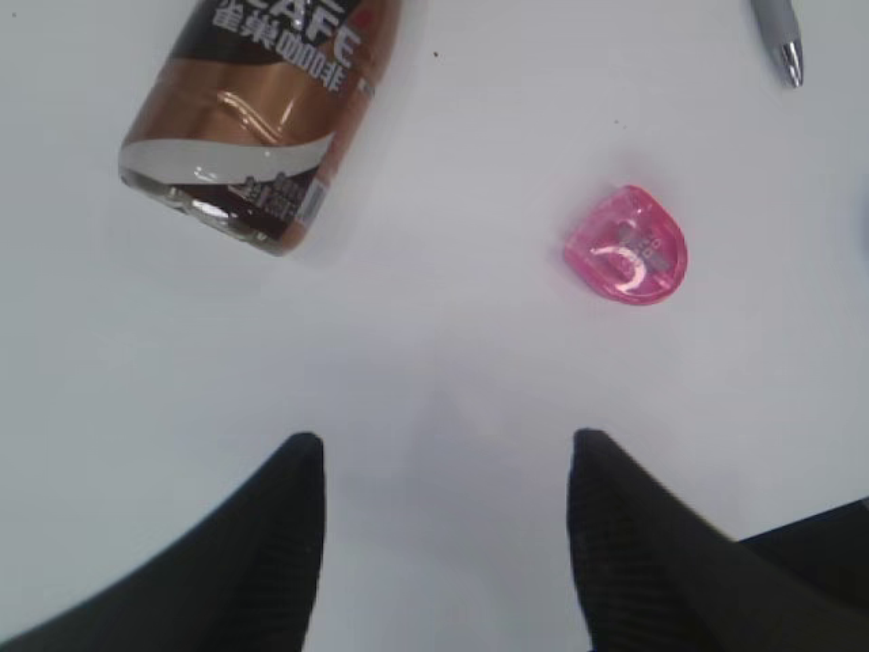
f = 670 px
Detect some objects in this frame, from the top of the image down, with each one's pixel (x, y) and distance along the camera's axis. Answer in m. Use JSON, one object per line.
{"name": "gray pen", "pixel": [778, 25], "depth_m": 0.245}
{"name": "pink plastic pencil sharpener", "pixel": [629, 250], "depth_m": 0.241}

